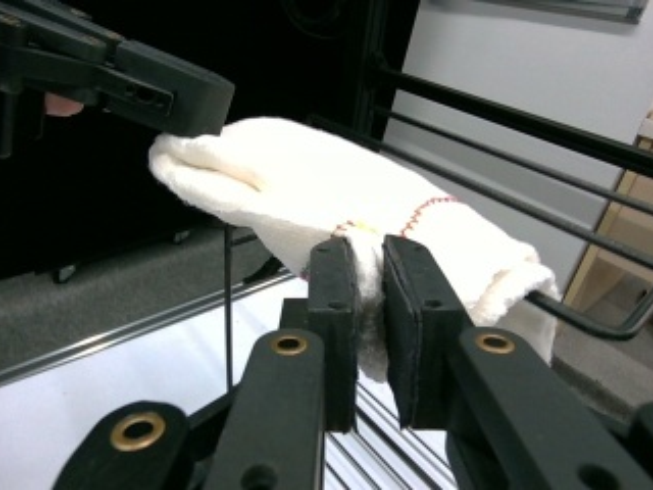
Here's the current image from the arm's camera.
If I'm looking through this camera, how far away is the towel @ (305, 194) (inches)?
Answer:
4.6 in
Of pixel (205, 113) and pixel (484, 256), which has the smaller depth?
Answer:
pixel (484, 256)
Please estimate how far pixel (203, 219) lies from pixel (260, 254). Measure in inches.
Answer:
10.4 in
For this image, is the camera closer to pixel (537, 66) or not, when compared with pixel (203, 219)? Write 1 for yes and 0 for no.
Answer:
1
